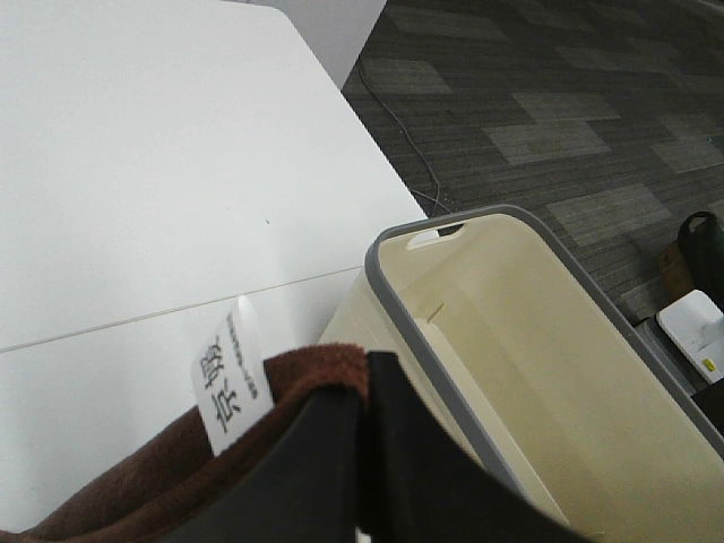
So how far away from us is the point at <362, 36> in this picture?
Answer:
Estimated at 1.48 metres.
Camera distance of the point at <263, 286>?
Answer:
Somewhere near 0.66 metres.
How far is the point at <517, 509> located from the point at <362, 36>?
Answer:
Straight line: 1.53 metres.
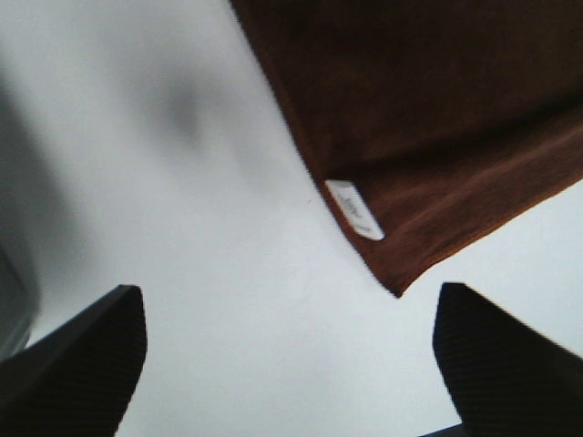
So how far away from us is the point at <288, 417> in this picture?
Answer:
Estimated at 0.27 metres.
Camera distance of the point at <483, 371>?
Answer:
Somewhere near 0.10 metres.
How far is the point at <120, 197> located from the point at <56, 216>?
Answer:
Straight line: 0.03 metres.
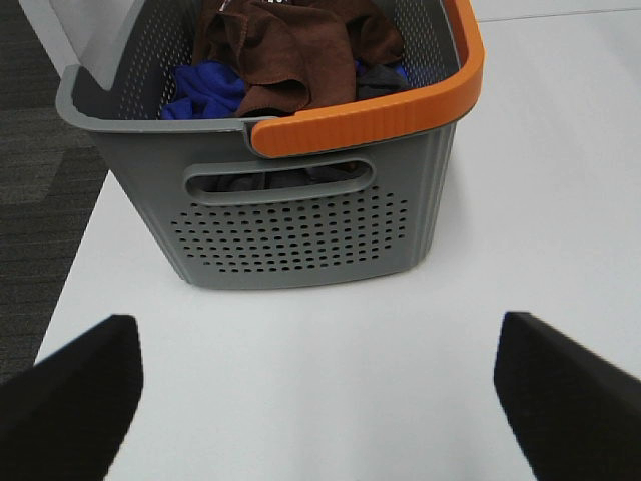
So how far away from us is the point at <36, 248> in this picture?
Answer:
Estimated at 1.45 metres.
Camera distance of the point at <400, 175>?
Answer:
Somewhere near 0.32 metres.
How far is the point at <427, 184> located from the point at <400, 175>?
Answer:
Straight line: 0.03 metres.
